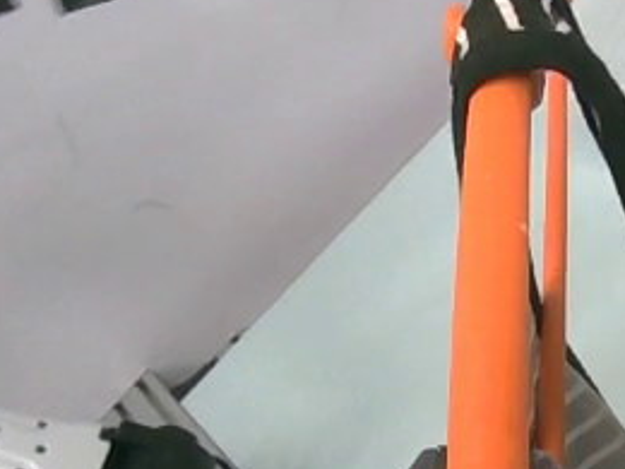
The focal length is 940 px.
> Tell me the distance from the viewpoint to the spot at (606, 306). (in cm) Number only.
64.9
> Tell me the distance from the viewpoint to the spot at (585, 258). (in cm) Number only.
69.7
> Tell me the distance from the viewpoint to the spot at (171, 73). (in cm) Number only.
90.0
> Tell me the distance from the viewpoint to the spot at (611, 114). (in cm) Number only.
16.5
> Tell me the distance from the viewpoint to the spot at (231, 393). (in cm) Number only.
86.4
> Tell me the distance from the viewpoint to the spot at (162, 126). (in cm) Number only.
90.8
